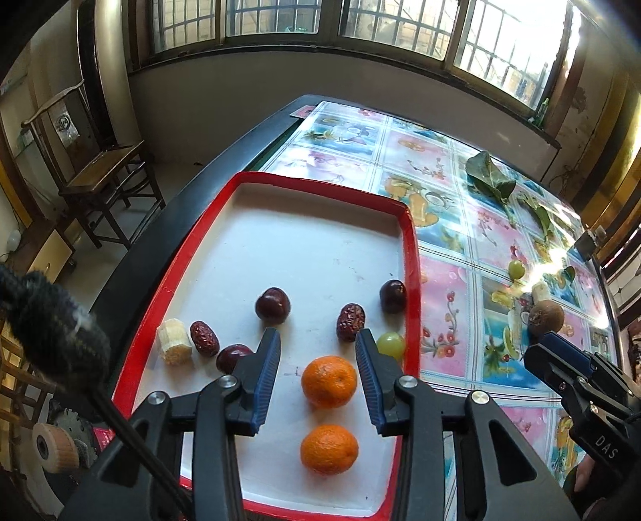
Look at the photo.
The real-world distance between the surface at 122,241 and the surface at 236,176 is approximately 116.7cm.
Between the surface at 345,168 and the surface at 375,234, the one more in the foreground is the surface at 375,234.
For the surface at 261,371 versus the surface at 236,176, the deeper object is the surface at 236,176.
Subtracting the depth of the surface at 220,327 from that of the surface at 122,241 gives 79.1cm.
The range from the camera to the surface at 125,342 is 16.3cm.
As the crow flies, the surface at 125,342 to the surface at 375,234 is 27.0cm.
